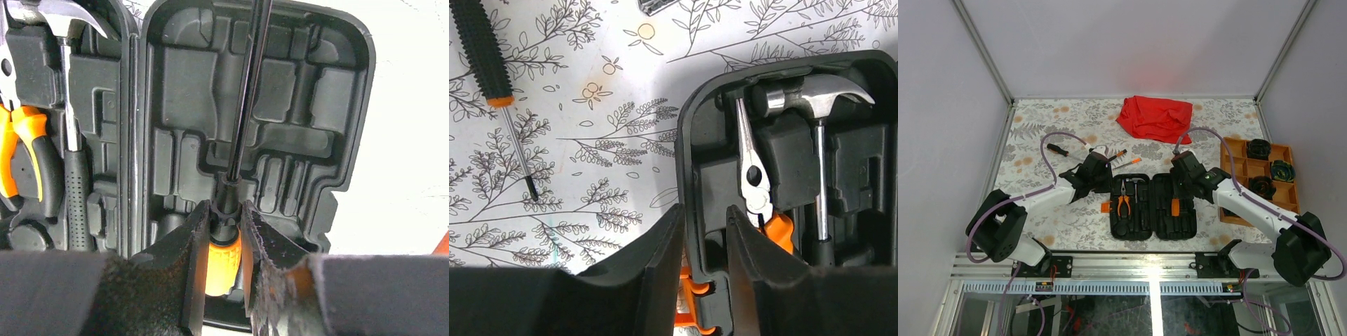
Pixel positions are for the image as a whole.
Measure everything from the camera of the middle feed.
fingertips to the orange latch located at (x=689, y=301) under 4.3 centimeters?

Nope

